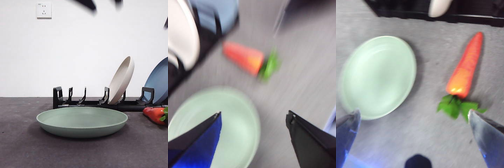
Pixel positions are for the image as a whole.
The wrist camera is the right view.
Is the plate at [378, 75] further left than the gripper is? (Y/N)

Y

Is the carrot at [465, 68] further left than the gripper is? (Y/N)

N

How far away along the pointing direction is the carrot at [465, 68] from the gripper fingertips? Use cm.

16.1 centimetres

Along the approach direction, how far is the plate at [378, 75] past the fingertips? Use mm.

254 millimetres

